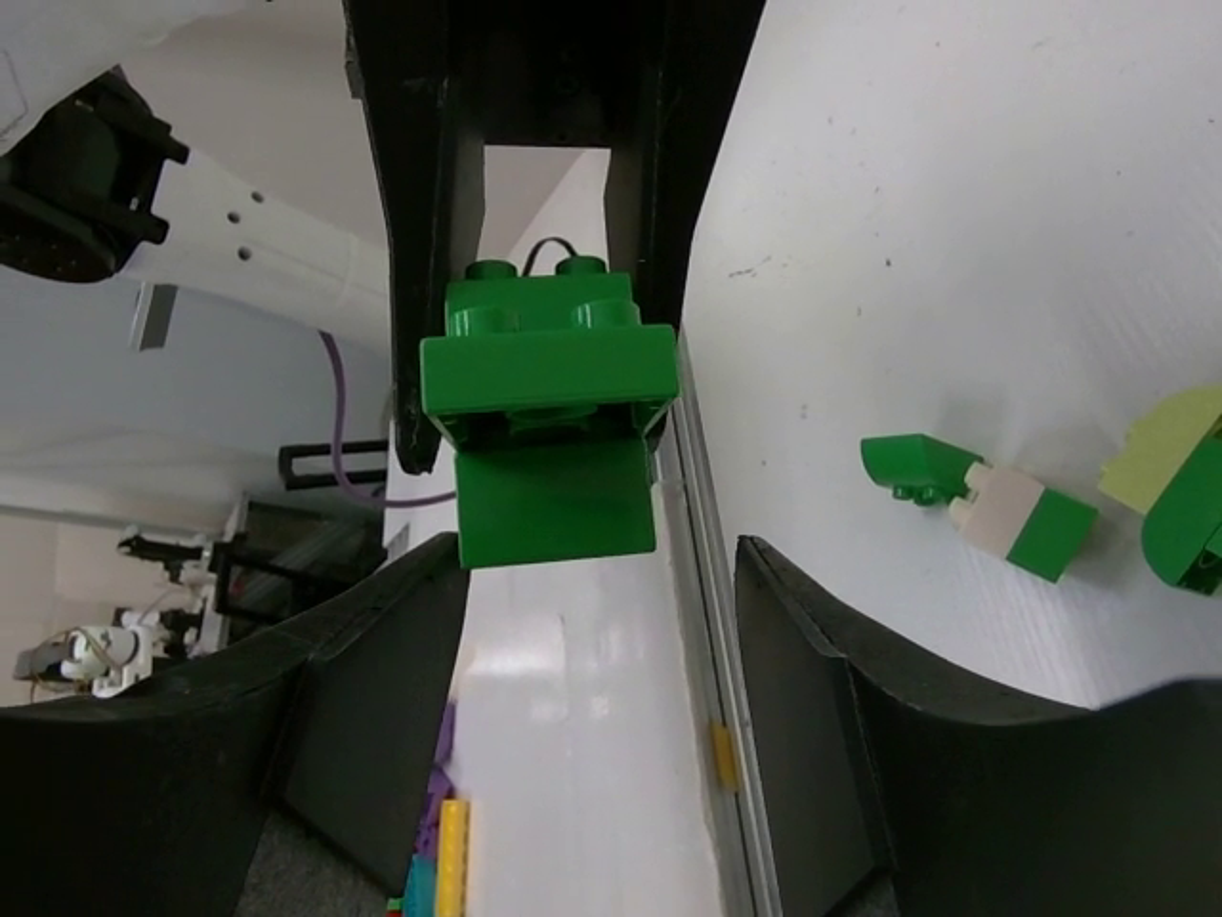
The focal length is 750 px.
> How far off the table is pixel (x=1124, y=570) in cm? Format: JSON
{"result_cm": 0.0}
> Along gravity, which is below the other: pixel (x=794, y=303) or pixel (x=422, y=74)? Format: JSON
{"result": "pixel (x=794, y=303)"}
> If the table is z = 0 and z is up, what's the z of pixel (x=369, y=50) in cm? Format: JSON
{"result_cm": 29.6}
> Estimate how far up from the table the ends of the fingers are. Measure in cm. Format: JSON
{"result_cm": 23.2}
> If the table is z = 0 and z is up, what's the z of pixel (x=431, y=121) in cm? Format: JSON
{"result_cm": 28.5}
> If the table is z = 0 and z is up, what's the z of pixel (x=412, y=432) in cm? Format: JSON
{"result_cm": 27.2}
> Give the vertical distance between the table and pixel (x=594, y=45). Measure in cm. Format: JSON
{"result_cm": 25.3}
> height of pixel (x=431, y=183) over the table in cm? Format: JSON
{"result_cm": 28.2}
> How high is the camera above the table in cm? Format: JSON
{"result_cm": 31.2}
